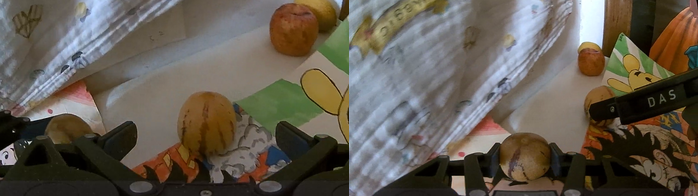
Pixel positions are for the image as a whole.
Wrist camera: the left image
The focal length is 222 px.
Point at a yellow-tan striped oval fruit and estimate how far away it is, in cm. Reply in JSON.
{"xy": [207, 127], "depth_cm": 15.7}
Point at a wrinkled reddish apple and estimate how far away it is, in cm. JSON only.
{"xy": [293, 29], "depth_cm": 23.6}
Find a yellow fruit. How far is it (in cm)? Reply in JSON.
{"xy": [319, 9], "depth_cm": 26.2}
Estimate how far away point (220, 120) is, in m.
0.160
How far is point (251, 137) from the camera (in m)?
0.184
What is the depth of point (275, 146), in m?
0.167
